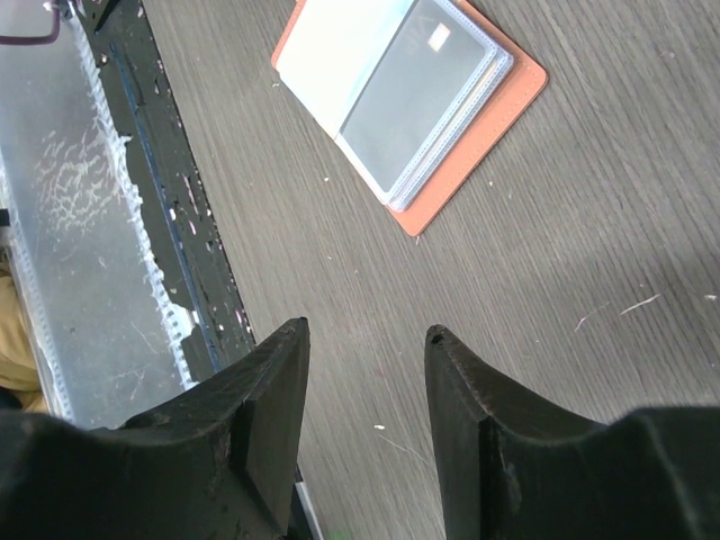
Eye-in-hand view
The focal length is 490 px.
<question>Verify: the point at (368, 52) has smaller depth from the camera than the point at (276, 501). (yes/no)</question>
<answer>No</answer>
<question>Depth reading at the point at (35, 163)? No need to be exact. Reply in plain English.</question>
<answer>About 657 millimeters from the camera.</answer>
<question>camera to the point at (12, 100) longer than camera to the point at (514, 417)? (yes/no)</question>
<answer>Yes</answer>
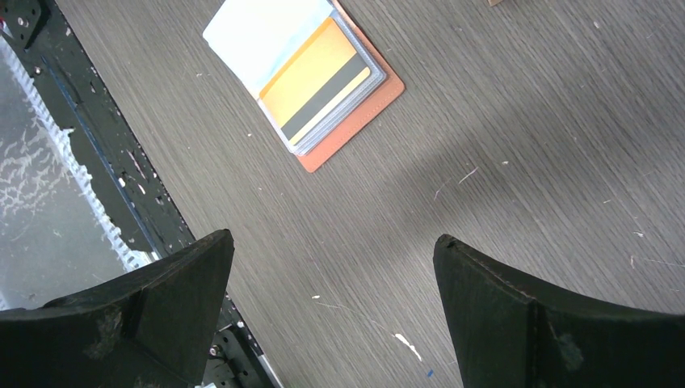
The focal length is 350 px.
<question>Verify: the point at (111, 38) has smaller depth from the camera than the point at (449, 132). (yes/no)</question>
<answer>No</answer>
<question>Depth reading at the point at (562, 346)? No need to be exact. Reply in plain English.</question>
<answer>About 65 millimeters from the camera.</answer>
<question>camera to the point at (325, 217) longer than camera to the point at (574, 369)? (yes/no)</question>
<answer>Yes</answer>
